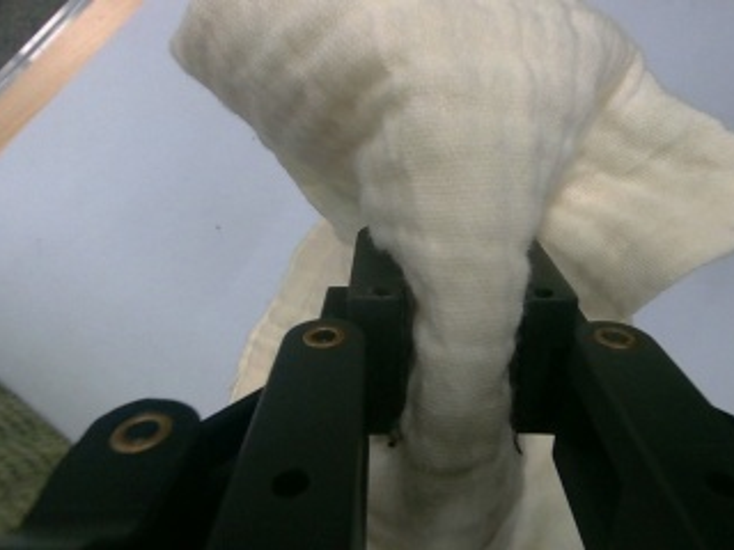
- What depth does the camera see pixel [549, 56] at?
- 3.6in
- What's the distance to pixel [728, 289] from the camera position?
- 10.6in
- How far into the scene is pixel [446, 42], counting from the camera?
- 3.4in
